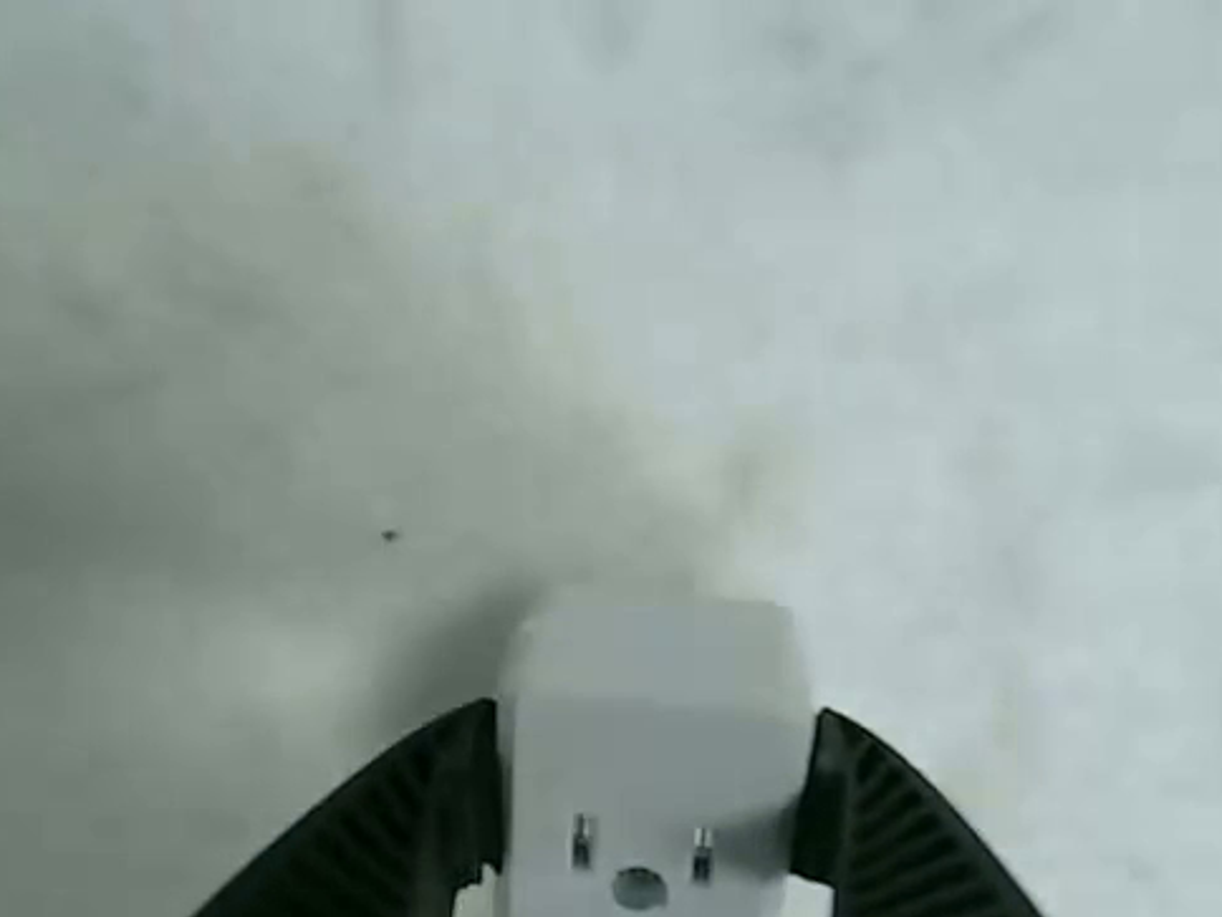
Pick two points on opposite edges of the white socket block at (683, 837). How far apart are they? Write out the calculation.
True size ≈ 3.1 cm
Edge pixels: (507, 827), (787, 844)
Size in the image = sqrt((787 - 507)^2 + (844 - 827)^2) = 281 px
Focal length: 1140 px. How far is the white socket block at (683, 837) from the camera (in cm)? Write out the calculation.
Distance from the camera = focal length * true size / size in the image = 1140 * 3.1 / 281 = 12.6 cm
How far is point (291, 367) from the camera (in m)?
0.139
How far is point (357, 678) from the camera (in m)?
0.155
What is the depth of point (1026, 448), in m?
0.141
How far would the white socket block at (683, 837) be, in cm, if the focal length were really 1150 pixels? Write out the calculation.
Distance from the camera = focal length * true size / size in the image = 1150 * 3.1 / 281 = 12.7 cm
